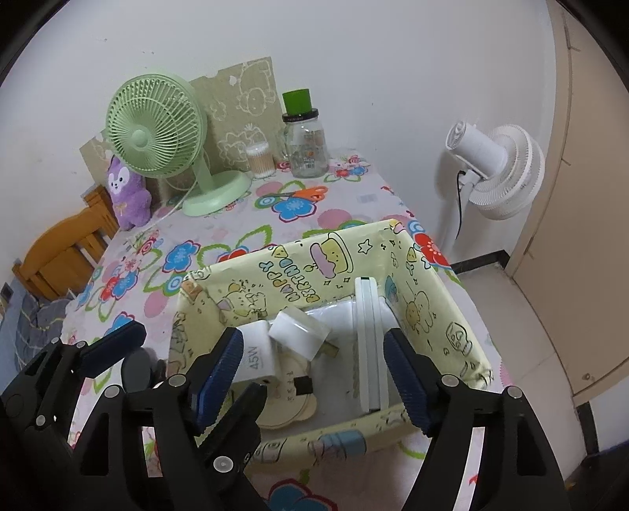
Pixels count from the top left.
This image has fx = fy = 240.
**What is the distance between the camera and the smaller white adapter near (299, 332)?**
19.8cm.

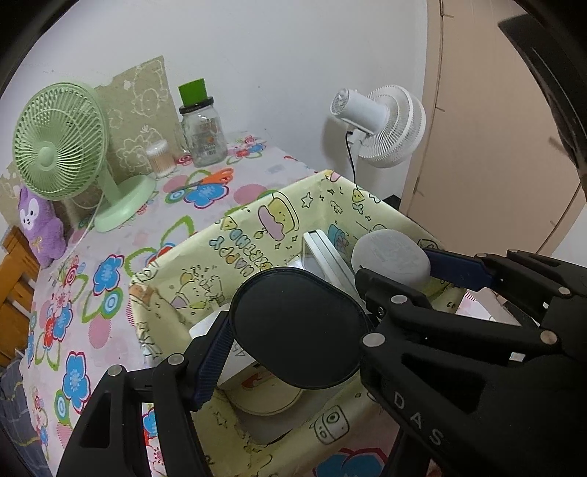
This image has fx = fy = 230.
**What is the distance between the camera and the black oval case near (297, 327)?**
10.5cm.

